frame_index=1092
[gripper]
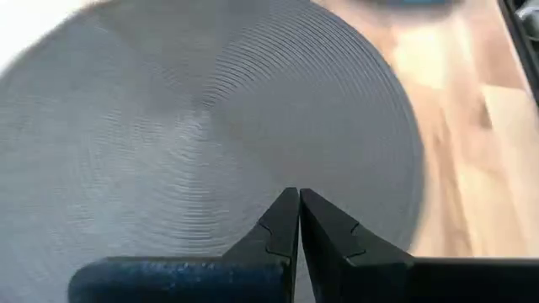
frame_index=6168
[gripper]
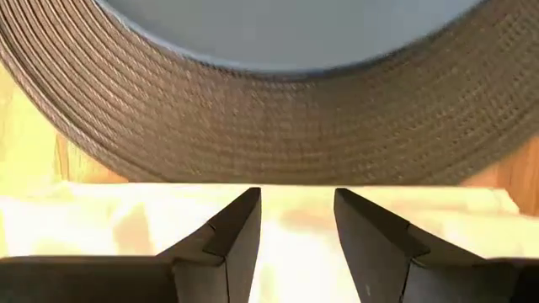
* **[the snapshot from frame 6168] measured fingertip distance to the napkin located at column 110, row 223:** 10 centimeters
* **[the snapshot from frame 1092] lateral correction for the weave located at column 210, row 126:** left 6 centimeters
